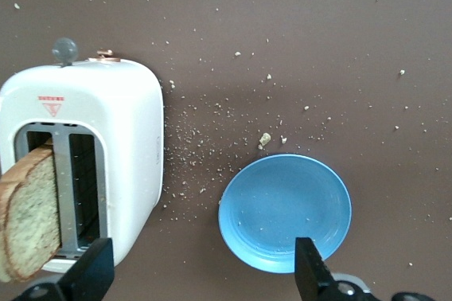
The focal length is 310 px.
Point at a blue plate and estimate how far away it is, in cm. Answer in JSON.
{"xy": [284, 197], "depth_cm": 47.0}
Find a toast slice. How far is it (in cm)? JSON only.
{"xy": [21, 239], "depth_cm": 26.4}
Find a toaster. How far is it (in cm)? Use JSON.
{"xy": [99, 104], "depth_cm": 28.2}
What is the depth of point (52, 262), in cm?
32.3
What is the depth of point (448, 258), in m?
0.50
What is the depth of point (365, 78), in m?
0.43
